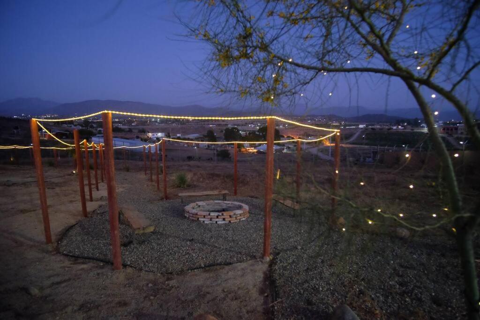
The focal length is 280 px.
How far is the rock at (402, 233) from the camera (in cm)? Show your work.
Endpoints: (396, 233), (410, 233)
Real size ≈ 24.0 cm
Size in the image = 410 − 396 = 14 px
Distance from the camera = focal length × real size / size in the image = 280 × 24.0 / 14 = 480.0 cm
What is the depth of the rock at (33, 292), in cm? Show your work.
Endpoints: (26, 288), (41, 294)
Real size ≈ 18.0 cm
Size in the image = √((41 − 26)² + (294 − 288)²) = 16 px
Distance from the camera = focal length × real size / size in the image = 280 × 18.0 / 16 = 315.0 cm
